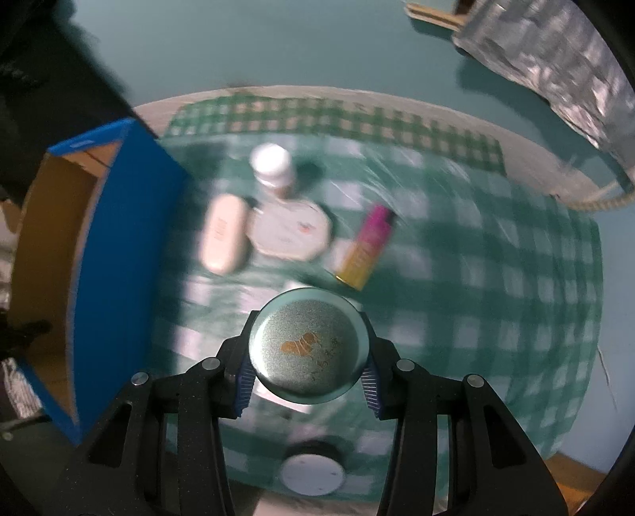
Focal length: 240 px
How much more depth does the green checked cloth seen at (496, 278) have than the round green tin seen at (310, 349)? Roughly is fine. Approximately 11 cm.
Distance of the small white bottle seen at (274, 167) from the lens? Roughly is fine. Depth: 18 cm.
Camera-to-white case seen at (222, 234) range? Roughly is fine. That's 20 cm.
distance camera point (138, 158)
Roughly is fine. Its depth is about 16 cm.
